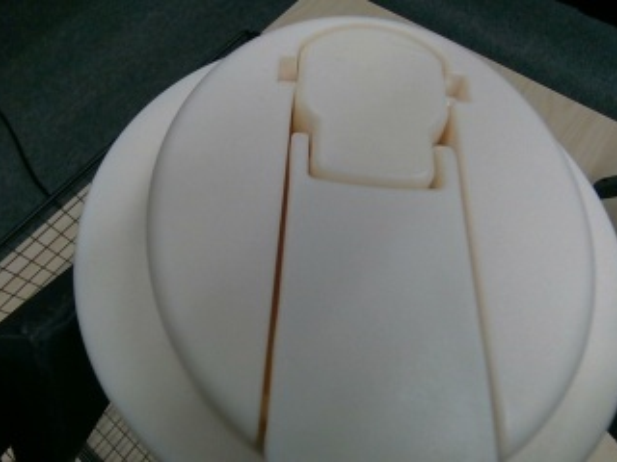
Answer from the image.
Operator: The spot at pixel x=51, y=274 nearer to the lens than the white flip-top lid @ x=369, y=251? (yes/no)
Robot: No
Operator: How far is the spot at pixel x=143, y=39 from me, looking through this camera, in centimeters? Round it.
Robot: 144
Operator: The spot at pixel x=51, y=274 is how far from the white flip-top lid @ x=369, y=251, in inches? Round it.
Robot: 17
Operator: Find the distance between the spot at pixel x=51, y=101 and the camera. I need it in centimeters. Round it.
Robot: 134
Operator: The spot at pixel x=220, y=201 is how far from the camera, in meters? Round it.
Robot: 0.06
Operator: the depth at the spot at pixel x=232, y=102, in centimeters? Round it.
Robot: 7
